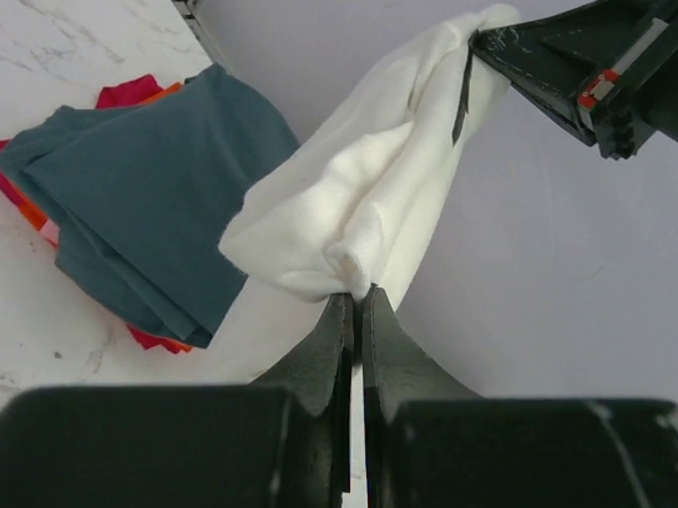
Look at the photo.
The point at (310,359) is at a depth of 9 cm.
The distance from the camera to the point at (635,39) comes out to 21 cm.
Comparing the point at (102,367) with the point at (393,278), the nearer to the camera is the point at (393,278).
